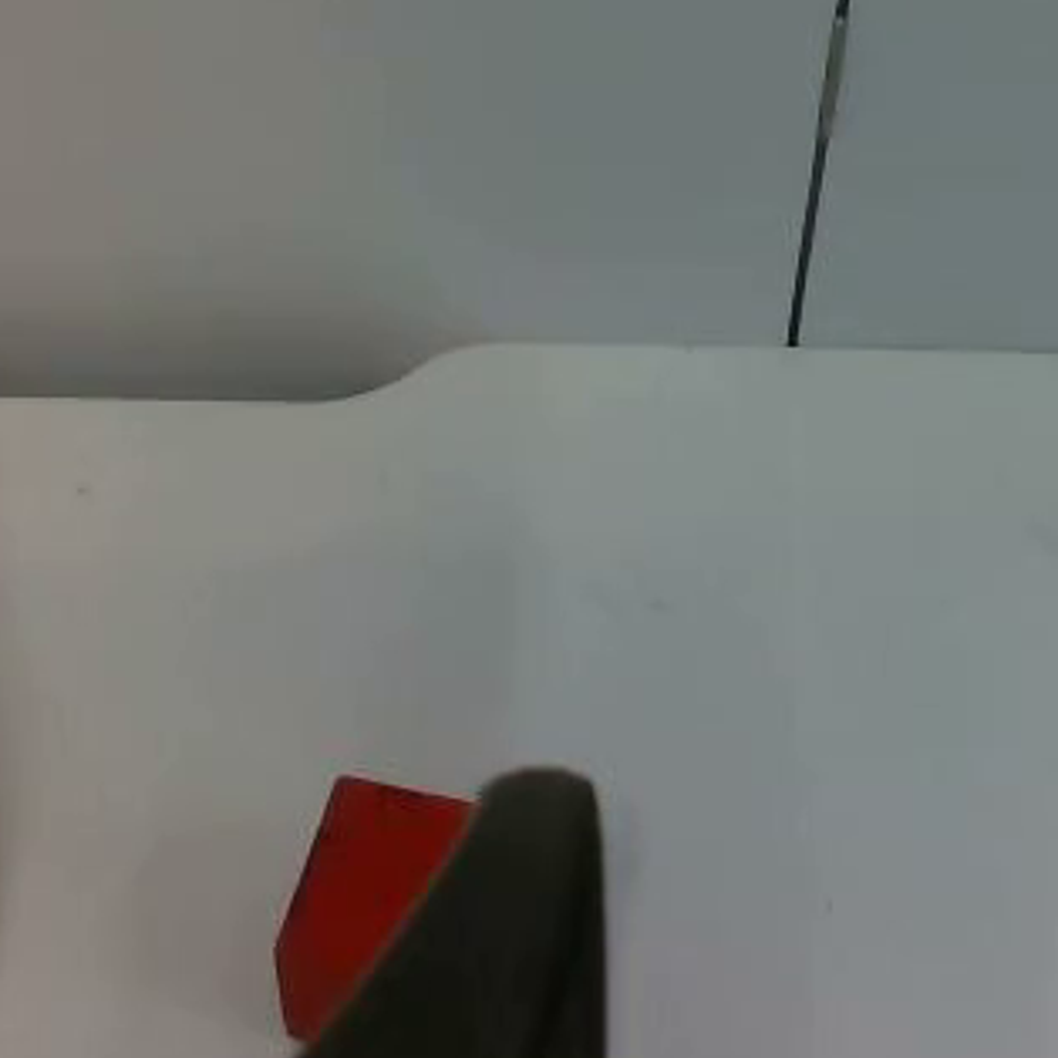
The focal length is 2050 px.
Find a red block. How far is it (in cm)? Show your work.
Position in the image: (385, 837)
Opposite edges: (283, 1015), (409, 789)
Size in pixels = sqrt((409 - 283)^2 + (1015 - 789)^2) = 259 px
Real size: about 6.4 cm
Distance = focal length * real size / size in pixels = 2050 * 6.4 / 259 = 50.7 cm
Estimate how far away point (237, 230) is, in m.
0.67
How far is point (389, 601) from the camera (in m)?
0.64
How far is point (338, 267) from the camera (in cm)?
69.0
